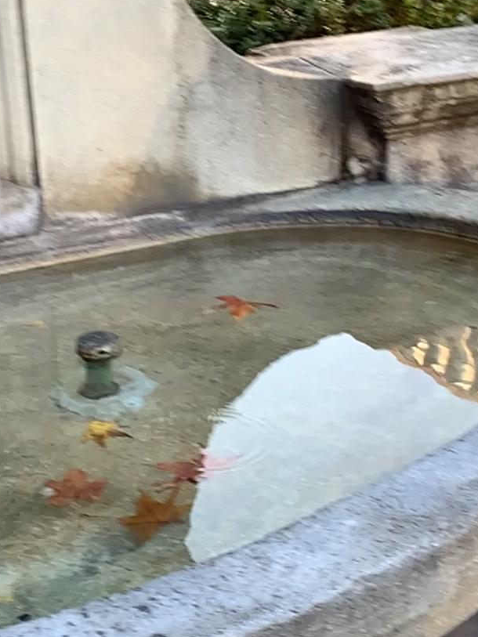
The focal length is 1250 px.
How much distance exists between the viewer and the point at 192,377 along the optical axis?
2442 millimetres

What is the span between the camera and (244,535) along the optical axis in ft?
5.56

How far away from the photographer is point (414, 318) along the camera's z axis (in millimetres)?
3004

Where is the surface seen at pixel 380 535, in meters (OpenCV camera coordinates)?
(0.17, 0.26, 1.55)

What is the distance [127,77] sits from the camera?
266cm

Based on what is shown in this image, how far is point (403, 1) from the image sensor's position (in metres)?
4.06

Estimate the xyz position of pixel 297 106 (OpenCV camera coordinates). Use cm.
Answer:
(13, -48, 285)

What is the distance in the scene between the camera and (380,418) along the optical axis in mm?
1873

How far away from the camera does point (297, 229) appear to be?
2884mm

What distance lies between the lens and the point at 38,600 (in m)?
1.47

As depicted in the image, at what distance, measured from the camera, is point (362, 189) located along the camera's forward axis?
2878 millimetres
